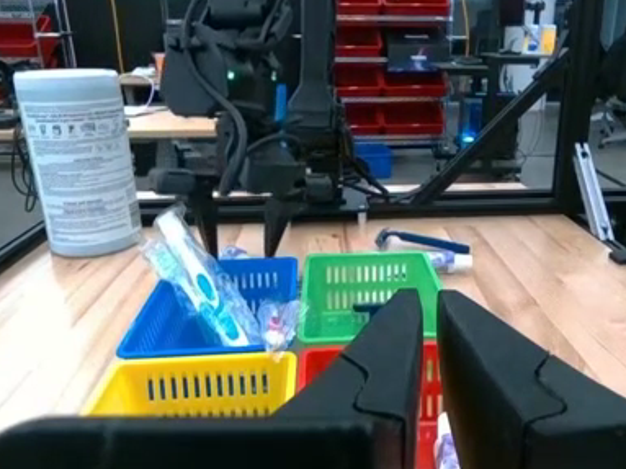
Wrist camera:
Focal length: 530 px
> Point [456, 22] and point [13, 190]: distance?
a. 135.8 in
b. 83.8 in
a. 135.8 in
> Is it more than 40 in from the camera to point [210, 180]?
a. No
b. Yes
a. No
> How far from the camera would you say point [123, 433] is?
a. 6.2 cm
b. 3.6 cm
b. 3.6 cm
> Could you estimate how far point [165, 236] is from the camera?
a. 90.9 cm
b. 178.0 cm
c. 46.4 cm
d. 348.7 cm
c. 46.4 cm
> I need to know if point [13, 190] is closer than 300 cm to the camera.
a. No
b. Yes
a. No
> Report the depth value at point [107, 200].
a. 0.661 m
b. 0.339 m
a. 0.661 m
